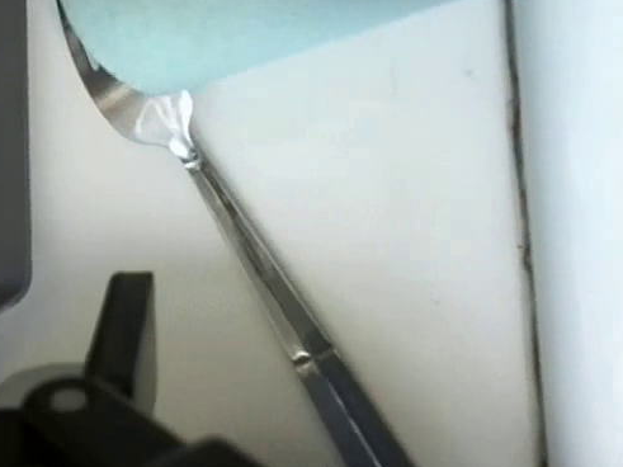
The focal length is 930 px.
(1) The spot at pixel 506,150 is how far from the spot at pixel 594,415?
1: 7.3 centimetres
2: 4.0 centimetres
Solution: 1: 7.3 centimetres
(2) Report the point-to-point distance between the spot at pixel 295,409 and the metal utensil @ 289,311.
1: 10.9 centimetres
2: 3.0 centimetres
3: 5.7 centimetres
Solution: 2: 3.0 centimetres
(3) What is the depth value of the spot at pixel 506,150?
1: 14.1 centimetres
2: 26.0 centimetres
Solution: 2: 26.0 centimetres
(4) Estimate the camera's range to the spot at pixel 594,415.
1: 45.2 centimetres
2: 81.1 centimetres
3: 25.2 centimetres
4: 145.5 centimetres
Solution: 3: 25.2 centimetres
(5) Say whether the metal utensil @ 289,311 is located less than 60 centimetres from the camera that shot this.
1: No
2: Yes
Solution: 2: Yes
(6) What's the depth to the spot at pixel 413,241?
1: 26.9 centimetres
2: 16.2 centimetres
Solution: 1: 26.9 centimetres
(7) The spot at pixel 561,41 is how far from the spot at pixel 300,183?
1: 8.2 centimetres
2: 3.9 centimetres
Solution: 1: 8.2 centimetres
